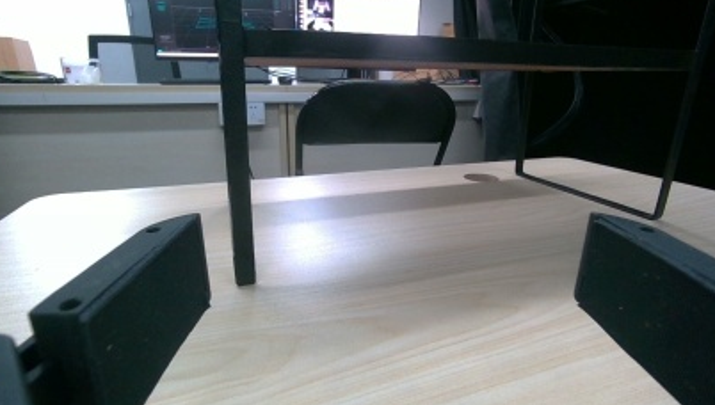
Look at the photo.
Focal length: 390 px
Input: Check which of the rack leg @ (237,166) and pixel (111,61) is farther from the camera.
Output: pixel (111,61)
Input: Looking at this photo, what's the depth of pixel (516,80) (metres)?
Output: roughly 1.53 m
Input: Is the gap between the camera and pixel (545,151) smaller than 2.6 m? (Y/N)
Output: Y
Input: Which object has the greater depth, the black chair @ (372,121) or pixel (175,15)?
Output: pixel (175,15)
Input: Does pixel (340,162) sit beyond the 1 m mark from the camera? (Y/N)
Output: Y
Input: what depth is pixel (472,95) at
In metres, please.
Output: roughly 1.77 m
Input: How far is the rack leg @ (237,166) located from pixel (340,162) (metres)?
Output: roughly 1.37 m
Input: In this picture, how far from the camera is pixel (153,169) (metres)?
Output: roughly 1.41 m
